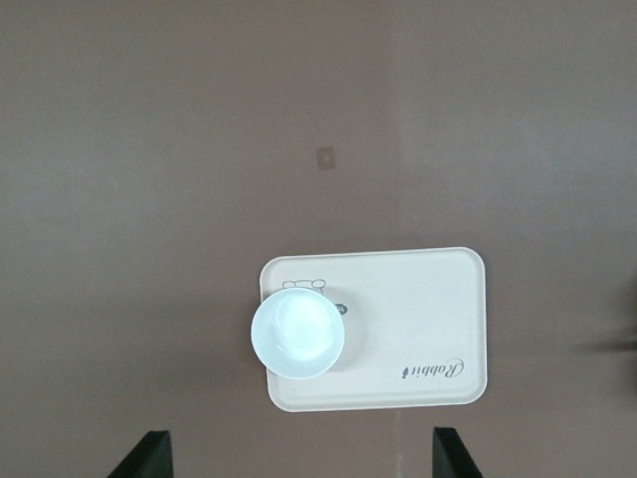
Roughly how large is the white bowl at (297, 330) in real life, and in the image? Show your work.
Actual size ≈ 11.8 cm
Opposite edges: (251, 333), (344, 333)
Apparent size = 344 - 251 = 93 px
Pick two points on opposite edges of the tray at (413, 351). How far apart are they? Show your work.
Actual size ≈ 21.9 cm
Opposite edges: (370, 253), (378, 407)
Apparent size = sqrt((378 - 370)^2 + (407 - 253)^2) = 154 px
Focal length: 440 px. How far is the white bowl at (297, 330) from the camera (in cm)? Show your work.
Distance = focal length * actual size / apparent size = 440 * 11.8 / 93 = 55.8 cm
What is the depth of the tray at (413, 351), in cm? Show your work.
Distance = focal length * actual size / apparent size = 440 * 21.9 / 154 = 62.6 cm
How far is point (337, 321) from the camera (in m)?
0.567
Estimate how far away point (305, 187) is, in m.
0.598
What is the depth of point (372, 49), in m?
0.577
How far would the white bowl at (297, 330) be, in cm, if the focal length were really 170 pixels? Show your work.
Distance = focal length * actual size / apparent size = 170 * 11.8 / 93 = 21.6 cm
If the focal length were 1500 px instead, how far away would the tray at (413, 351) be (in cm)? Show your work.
Distance = focal length * actual size / apparent size = 1500 * 21.9 / 154 = 213.3 cm
